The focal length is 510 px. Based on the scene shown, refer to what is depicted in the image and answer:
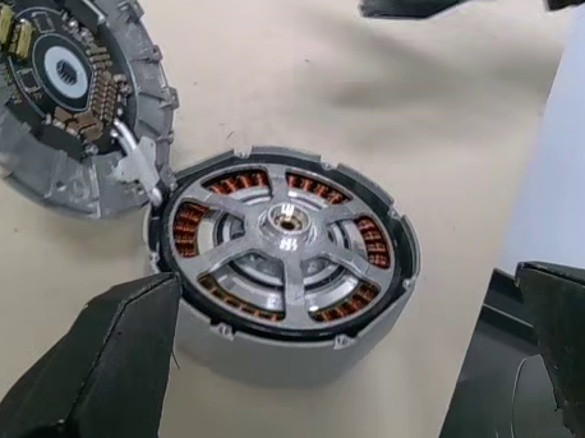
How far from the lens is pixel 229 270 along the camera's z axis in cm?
14.3

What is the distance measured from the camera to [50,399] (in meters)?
0.06

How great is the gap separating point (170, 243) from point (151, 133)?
0.04 meters

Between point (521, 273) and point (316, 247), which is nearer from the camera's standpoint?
point (521, 273)

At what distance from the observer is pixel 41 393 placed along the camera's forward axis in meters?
0.06

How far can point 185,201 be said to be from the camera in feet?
0.51

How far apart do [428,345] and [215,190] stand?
0.09 meters

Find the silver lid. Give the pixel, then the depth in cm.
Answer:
(120, 183), 14.6 cm

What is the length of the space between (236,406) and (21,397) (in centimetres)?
8.6

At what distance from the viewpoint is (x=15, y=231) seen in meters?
0.16

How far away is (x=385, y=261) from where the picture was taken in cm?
15.7

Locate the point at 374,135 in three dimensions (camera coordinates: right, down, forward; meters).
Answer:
(0.040, -0.040, 0.245)

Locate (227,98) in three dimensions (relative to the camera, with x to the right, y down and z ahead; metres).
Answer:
(-0.031, -0.058, 0.244)

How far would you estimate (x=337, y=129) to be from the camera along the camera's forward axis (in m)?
0.24

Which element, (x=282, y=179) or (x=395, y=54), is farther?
(x=395, y=54)

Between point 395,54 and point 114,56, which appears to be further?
point 395,54

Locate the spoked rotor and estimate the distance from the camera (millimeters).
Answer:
(187,229), 149 millimeters

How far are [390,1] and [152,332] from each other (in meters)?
0.15

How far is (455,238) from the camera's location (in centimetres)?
20.9
